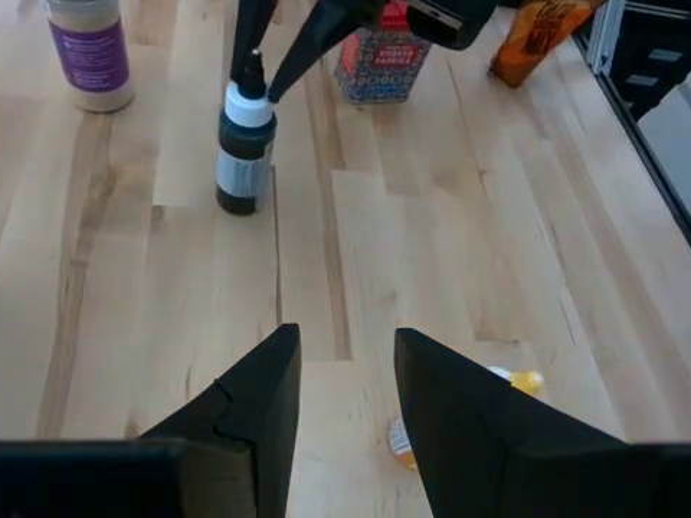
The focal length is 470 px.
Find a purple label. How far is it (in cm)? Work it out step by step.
Pixel: (92, 51)
Edges: (60, 57), (126, 55)
Size in pixels = sqrt((126 - 60)^2 + (57 - 55)^2) = 66 px
True size ≈ 4.3 cm
Depth = focal length * true size / size in pixels = 470 * 4.3 / 66 = 30.6 cm
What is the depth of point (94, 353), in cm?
26.4
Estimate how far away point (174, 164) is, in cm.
34.3
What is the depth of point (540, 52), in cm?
44.8
